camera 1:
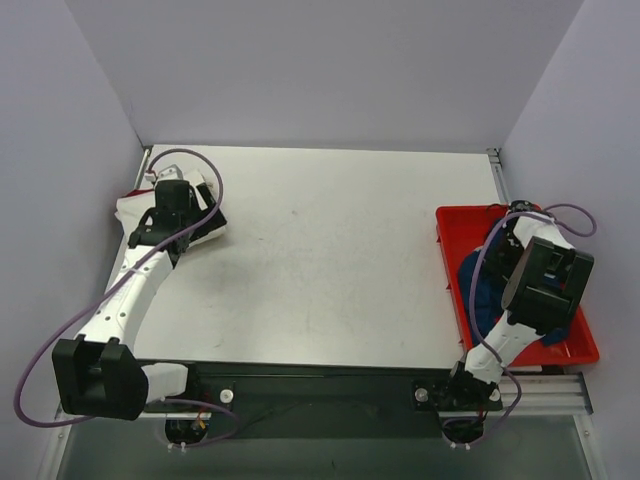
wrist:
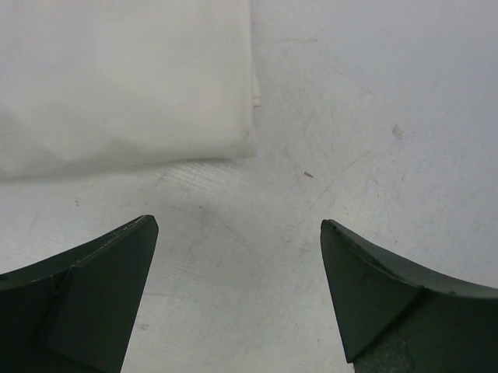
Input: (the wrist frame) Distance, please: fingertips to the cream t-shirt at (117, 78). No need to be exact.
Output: It's 14 cm.
